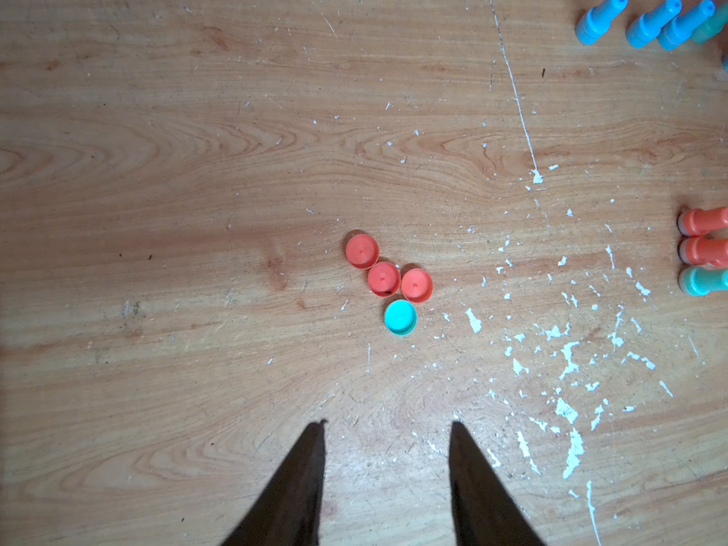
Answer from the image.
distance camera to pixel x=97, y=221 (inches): 9.1
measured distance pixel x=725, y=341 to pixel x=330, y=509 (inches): 15.8
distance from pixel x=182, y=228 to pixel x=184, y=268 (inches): 1.1
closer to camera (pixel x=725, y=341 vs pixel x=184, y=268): pixel x=184, y=268
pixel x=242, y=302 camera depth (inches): 9.3
